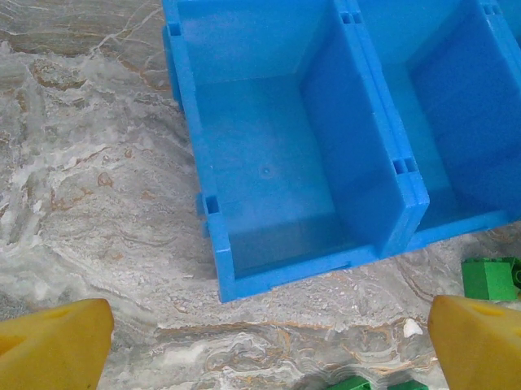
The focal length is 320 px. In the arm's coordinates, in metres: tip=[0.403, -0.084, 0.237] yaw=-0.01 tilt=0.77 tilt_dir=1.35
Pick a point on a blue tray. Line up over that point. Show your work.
Blue tray: at (285, 272)
Where the gripper would land: (228, 302)
Offset right in the image ≈ 0.046 m
Offset up in the image ≈ 0.023 m
Image right, in the arm's axes = (cos(yaw), sin(yaw)) = (cos(-0.01), sin(-0.01)) = (1.000, -0.010)
Image up, in the arm's axes = (-sin(yaw), cos(yaw)) = (0.010, 1.000)
Move = offset right * image right + offset up * image up = 0.046 * (1.000, -0.010) + 0.023 * (0.010, 1.000) = (0.046, 0.023) m
New position = tip + move = (0.403, -0.084) + (0.046, 0.023) = (0.449, -0.061) m
Length of the move = sqrt(0.046^2 + 0.023^2) = 0.051 m
Lined up before the move (within 0.02 m)? 0.051 >= 0.02, so no
